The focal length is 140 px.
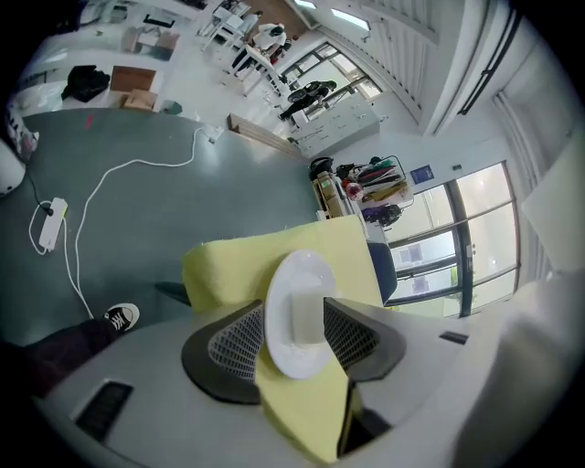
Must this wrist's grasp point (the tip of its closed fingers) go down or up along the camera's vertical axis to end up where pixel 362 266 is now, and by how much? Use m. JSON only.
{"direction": "down", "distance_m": 0.064}

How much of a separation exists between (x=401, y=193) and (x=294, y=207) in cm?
205.8

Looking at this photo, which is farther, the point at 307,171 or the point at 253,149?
the point at 307,171

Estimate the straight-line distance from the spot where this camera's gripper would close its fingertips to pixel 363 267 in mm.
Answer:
425

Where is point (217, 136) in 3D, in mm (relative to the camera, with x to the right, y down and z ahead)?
(-639, -802, 923)

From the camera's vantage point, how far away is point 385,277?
0.638 m

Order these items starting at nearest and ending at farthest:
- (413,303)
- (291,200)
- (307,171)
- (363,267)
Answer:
(363,267) → (291,200) → (307,171) → (413,303)

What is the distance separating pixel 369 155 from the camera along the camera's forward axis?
2.571 meters

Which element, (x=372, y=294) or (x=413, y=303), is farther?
(x=413, y=303)

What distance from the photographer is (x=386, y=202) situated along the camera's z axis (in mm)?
2303

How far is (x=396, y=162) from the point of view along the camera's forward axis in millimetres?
2141

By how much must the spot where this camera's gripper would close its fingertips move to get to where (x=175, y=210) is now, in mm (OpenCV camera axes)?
(-665, -177, 510)

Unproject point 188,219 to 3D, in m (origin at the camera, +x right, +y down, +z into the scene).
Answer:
(-0.599, -0.076, 0.674)

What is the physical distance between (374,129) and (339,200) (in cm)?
196.7

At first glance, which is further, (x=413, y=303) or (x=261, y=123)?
(x=413, y=303)

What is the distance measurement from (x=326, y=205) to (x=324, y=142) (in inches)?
65.51

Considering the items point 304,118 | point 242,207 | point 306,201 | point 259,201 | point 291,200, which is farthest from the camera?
point 304,118

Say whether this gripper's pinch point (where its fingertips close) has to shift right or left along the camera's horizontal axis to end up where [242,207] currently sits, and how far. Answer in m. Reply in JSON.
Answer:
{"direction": "left", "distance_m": 0.402}

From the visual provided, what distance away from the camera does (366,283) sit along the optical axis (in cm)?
43.3

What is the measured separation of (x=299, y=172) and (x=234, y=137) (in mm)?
1098

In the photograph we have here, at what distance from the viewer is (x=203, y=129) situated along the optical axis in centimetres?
84.4

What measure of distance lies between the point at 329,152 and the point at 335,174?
72.9 cm

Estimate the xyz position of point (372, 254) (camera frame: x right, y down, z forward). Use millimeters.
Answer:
(396, 109, 642)

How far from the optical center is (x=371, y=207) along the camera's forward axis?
8.197 ft

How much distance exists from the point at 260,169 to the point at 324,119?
2475 mm

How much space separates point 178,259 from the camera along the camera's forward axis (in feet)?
1.906

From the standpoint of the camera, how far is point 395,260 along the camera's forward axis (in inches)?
113.10
